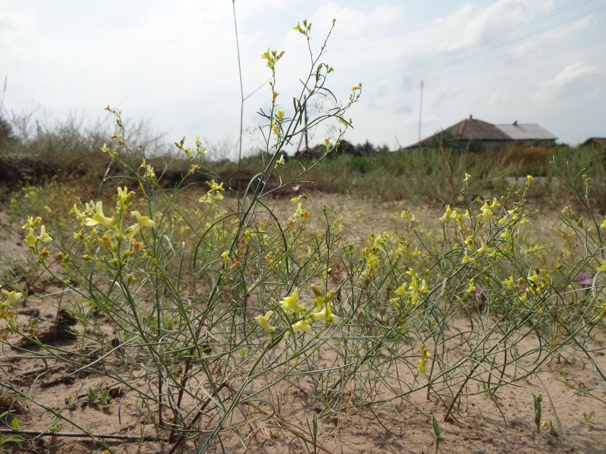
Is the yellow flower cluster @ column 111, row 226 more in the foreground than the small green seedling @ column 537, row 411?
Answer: Yes.
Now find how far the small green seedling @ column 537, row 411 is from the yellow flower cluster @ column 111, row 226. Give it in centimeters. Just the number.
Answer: 42.5
